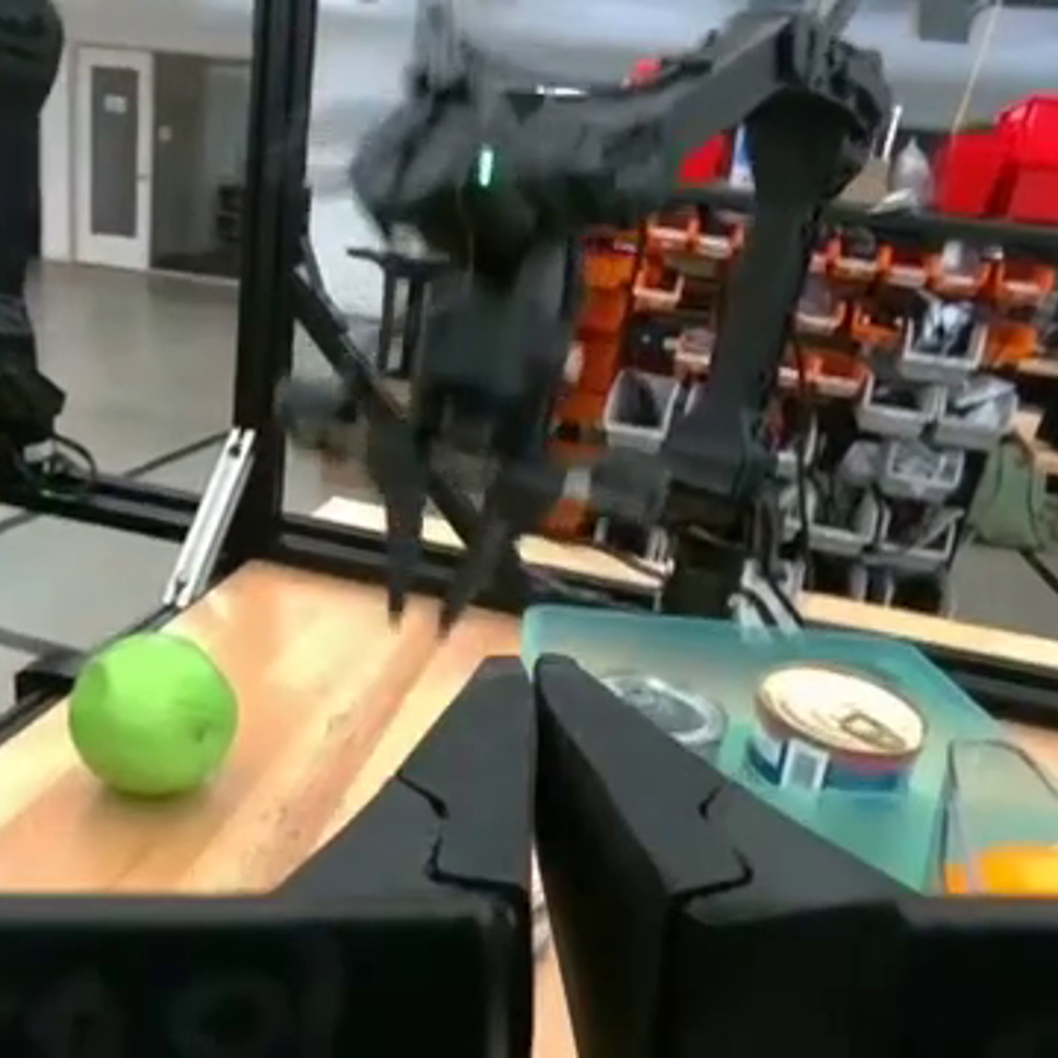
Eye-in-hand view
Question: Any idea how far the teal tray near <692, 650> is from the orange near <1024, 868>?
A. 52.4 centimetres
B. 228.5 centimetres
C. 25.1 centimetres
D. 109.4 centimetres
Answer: C

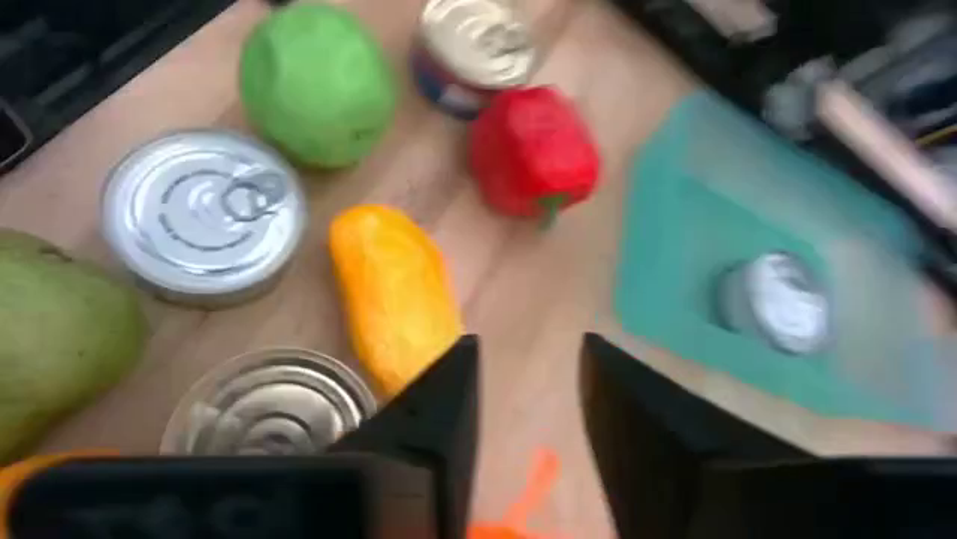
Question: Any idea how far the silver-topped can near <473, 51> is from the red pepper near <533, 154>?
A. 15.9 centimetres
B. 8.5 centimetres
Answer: B

